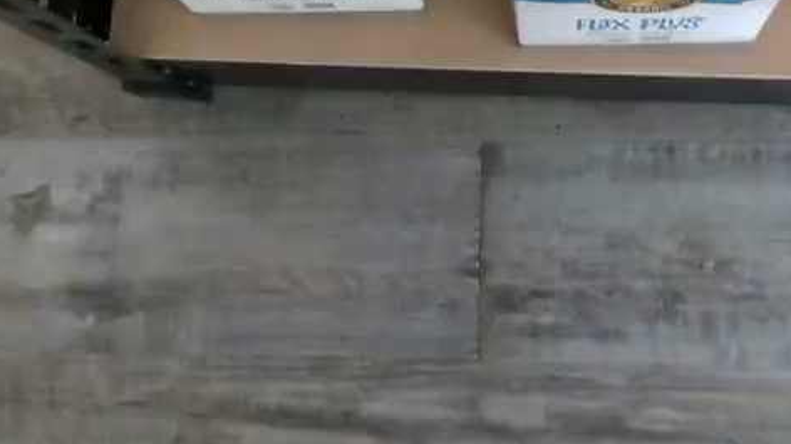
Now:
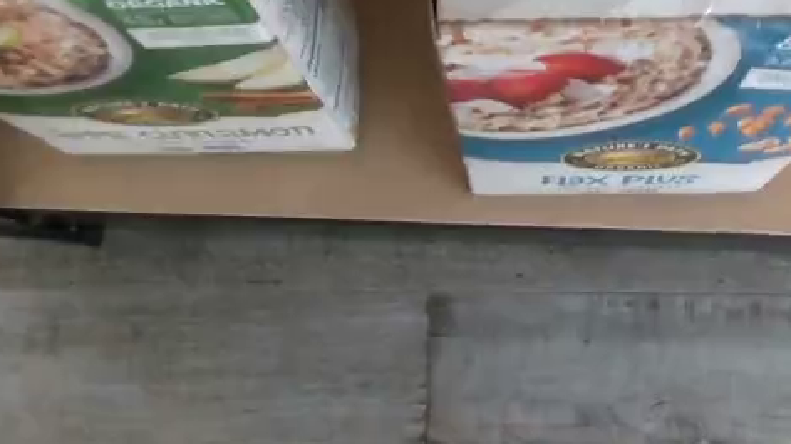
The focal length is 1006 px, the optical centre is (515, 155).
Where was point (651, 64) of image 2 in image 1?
out of view
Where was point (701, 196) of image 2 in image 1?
[708, 47]
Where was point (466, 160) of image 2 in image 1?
[516, 3]
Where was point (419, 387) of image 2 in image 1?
[475, 218]
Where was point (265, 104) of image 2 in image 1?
out of view
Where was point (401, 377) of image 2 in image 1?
[460, 210]
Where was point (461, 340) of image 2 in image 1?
[509, 180]
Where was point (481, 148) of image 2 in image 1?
out of view
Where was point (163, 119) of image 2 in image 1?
out of view
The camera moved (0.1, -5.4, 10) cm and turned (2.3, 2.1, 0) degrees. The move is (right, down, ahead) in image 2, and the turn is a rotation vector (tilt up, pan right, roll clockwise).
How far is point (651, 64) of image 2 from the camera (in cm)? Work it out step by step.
Match in image 1: out of view, so can't triangulate
Estimated depth ~ 28.2 cm
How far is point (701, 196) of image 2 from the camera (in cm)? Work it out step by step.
Match in image 1: (708, 47)
Lens distortion: small
Corrected for the turn = (708, 47) rotated by (-2.3, -2.1, 0) degrees = (669, 88)
Shift in y = 88 - 196 = -108 px
Pixels from centre = 88 - 155 = -67 px
Depth = (focal length * move down - pixels from centre * move ahead) / shift = (1006 * (-5.4) - (-67) * 10) / (-108) = (-5432.4 - (-670)) / (-108) = -4762.4 / (-108) = 44.1 cm
